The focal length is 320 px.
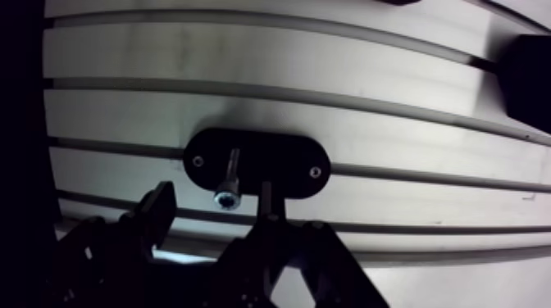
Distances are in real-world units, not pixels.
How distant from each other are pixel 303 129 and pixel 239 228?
94 millimetres

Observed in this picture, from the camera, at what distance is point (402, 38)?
7.88 inches

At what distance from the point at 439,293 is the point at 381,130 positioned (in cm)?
18.7

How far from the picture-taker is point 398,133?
0.220 metres

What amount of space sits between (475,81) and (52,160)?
0.359 metres

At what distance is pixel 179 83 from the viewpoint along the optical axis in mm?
211

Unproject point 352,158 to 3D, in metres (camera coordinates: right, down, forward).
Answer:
(0.059, -0.003, 0.227)

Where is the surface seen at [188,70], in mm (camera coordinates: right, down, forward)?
(-57, -63, 204)

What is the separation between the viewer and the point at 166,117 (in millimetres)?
216

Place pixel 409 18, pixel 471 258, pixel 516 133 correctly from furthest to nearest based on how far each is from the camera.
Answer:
pixel 471 258 → pixel 516 133 → pixel 409 18

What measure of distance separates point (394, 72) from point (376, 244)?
145 mm

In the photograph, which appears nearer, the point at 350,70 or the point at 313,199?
the point at 350,70

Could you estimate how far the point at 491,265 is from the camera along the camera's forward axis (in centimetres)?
25.7

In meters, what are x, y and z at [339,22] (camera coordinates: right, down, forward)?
(0.046, -0.095, 0.194)

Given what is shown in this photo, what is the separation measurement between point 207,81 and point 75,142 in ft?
0.417

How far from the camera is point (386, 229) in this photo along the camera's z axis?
0.254 meters

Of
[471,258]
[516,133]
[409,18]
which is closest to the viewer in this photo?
[409,18]

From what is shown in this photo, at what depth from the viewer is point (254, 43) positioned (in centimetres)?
19.8

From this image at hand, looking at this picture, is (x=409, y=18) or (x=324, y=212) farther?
(x=324, y=212)

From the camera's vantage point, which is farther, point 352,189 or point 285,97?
point 352,189

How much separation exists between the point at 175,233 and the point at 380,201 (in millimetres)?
169

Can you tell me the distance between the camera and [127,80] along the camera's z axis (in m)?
0.209

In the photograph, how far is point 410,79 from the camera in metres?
0.206
